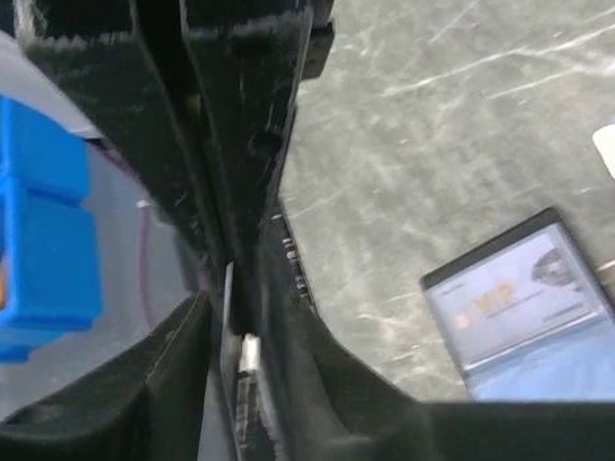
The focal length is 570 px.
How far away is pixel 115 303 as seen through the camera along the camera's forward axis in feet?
2.042

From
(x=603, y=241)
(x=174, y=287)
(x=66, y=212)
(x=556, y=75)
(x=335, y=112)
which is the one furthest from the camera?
(x=66, y=212)

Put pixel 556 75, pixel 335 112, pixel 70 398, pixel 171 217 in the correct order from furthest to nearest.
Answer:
pixel 335 112 → pixel 556 75 → pixel 171 217 → pixel 70 398

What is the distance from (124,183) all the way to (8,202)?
12.7cm

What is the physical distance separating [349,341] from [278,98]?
1.155ft

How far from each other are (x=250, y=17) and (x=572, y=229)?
332 millimetres

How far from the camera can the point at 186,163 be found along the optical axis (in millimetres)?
132

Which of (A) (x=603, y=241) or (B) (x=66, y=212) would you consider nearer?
(A) (x=603, y=241)

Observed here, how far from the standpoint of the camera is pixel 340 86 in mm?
502

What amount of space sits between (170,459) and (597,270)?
33.6cm

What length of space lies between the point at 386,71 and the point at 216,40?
15.73 inches

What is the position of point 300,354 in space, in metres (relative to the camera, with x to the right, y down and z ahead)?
(-0.001, 0.022, 0.101)

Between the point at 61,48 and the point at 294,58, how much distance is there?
1.63 inches

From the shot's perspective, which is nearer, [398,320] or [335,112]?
[398,320]

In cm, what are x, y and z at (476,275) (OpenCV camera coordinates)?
(11.2, 3.1, 39.3)

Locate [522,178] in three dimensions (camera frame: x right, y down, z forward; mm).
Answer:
(144, -35, 398)

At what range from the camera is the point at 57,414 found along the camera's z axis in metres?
0.070

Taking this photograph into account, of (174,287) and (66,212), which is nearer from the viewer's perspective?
(174,287)

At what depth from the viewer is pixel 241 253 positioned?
157 millimetres

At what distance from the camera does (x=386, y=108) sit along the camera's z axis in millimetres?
470

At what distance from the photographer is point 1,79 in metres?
0.368

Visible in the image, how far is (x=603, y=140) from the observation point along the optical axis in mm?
366

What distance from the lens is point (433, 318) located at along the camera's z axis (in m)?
0.410
